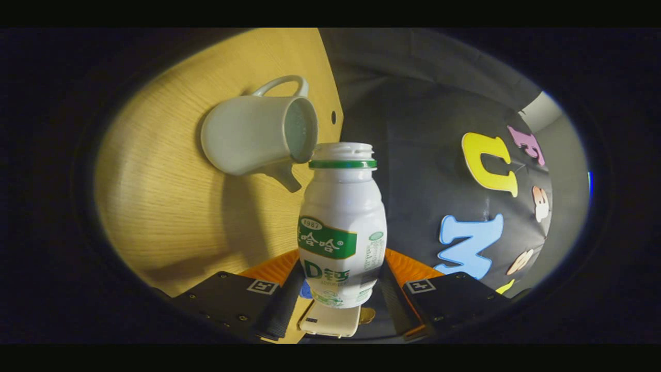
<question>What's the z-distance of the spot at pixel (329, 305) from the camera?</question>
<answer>4.3 in</answer>
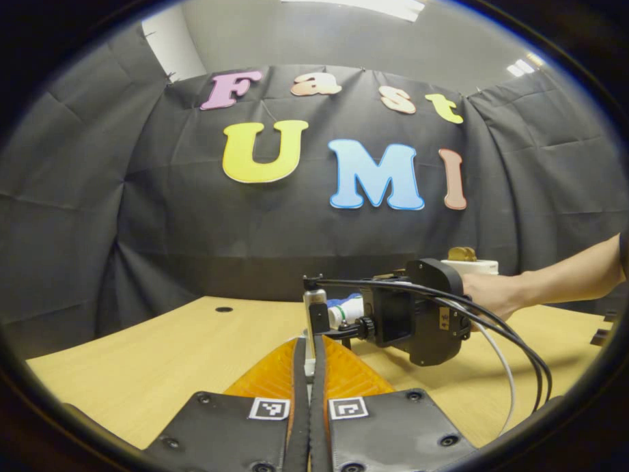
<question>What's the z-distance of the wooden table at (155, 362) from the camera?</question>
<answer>9.9 in</answer>
